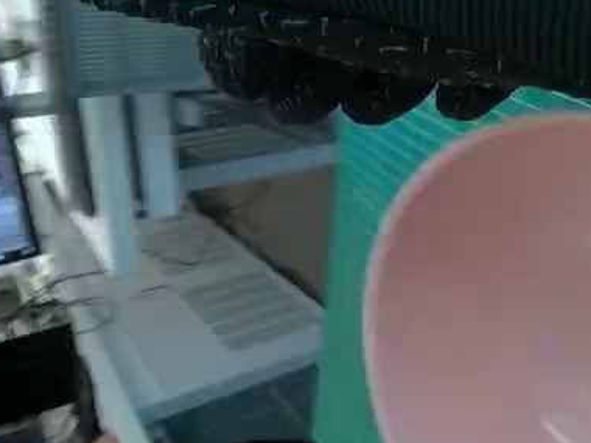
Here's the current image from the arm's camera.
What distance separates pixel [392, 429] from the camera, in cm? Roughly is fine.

23 cm

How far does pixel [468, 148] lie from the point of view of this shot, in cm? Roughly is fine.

18 cm

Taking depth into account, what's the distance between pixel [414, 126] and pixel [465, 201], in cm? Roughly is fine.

19 cm

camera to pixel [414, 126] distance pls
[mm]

381 mm

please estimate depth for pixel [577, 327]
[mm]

208 mm

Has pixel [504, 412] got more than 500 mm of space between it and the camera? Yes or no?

No

